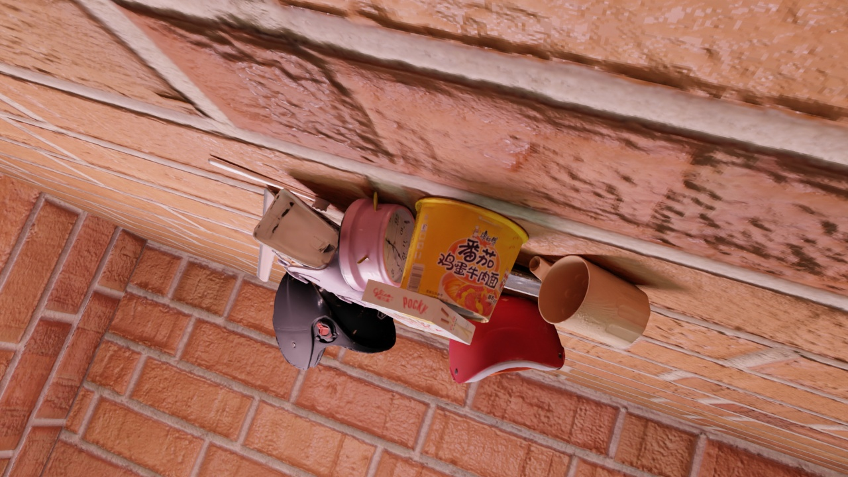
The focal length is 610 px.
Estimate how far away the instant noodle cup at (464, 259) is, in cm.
70.1
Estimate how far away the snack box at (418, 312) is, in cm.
68.3
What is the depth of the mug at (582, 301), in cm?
73.7
